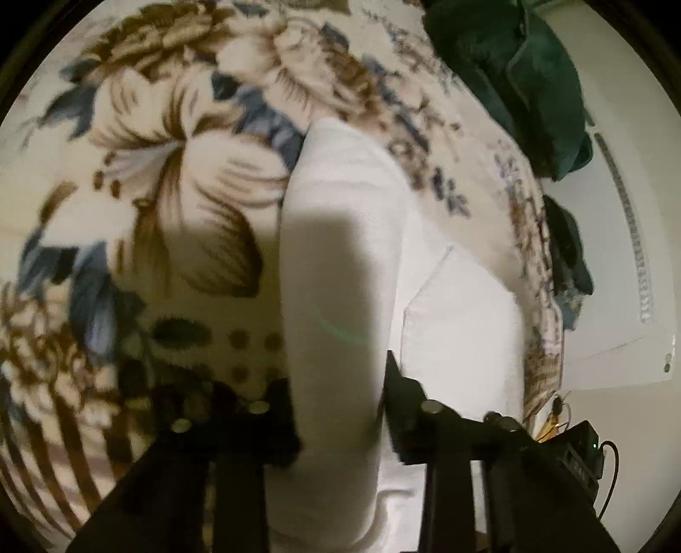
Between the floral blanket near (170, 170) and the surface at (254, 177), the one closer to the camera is the floral blanket near (170, 170).
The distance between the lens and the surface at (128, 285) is 3.9 in.
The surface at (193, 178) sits 4.7 in from the camera.
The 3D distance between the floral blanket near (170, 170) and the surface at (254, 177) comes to 2.1 in.
